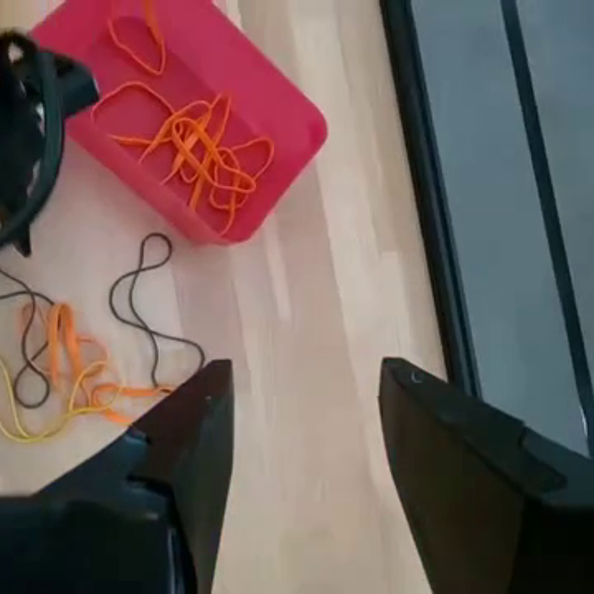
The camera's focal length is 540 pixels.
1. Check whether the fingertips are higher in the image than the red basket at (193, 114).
No.
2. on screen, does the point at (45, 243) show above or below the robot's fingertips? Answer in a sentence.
In the picture, the point at (45, 243) is above the robot's fingertips.
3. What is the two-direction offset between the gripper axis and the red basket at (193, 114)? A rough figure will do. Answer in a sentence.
The sideways and vertical offset from the gripper's axis to the red basket at (193, 114) is 6 centimeters left and 4 centimeters up.
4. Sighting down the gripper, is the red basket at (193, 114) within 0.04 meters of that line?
No.
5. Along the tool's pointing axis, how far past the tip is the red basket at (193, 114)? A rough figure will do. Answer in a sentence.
The axial distance from the jaws to the red basket at (193, 114) is 35 centimeters.
